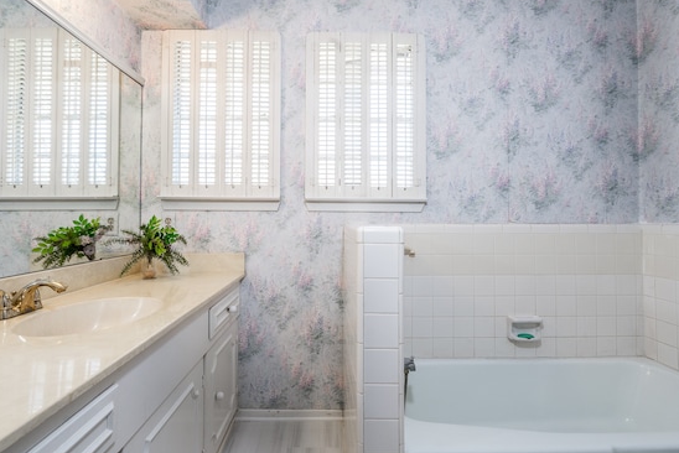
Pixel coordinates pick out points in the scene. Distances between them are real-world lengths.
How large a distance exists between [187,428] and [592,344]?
2.15 m

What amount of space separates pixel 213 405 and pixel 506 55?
2432mm

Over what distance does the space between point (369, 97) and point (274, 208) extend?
0.86 metres

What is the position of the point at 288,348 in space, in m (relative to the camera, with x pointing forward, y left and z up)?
(2.06, 0.30, -0.71)

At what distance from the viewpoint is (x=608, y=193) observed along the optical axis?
2.10 metres

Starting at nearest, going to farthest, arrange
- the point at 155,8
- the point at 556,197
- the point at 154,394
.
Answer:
1. the point at 154,394
2. the point at 155,8
3. the point at 556,197

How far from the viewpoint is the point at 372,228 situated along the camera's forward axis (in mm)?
1129

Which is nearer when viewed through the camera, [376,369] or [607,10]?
[376,369]

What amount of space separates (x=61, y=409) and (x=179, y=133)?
5.49ft

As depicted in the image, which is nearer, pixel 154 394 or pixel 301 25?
pixel 154 394

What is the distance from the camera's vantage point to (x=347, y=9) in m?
2.02

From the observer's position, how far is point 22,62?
119 centimetres

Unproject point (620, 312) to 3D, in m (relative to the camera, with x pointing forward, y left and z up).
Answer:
(2.07, -1.61, -0.49)

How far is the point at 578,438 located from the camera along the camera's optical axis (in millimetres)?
1217

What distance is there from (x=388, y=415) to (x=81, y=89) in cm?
181

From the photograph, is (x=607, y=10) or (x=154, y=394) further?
(x=607, y=10)

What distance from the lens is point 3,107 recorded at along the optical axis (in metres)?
1.12

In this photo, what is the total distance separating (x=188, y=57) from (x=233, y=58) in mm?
264

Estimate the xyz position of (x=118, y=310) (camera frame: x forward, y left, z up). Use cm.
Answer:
(136, 87, -33)

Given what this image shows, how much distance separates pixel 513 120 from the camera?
2071 millimetres

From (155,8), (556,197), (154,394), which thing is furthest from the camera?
(556,197)

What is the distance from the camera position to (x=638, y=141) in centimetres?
211

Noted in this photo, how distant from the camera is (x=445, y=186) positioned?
2072 mm
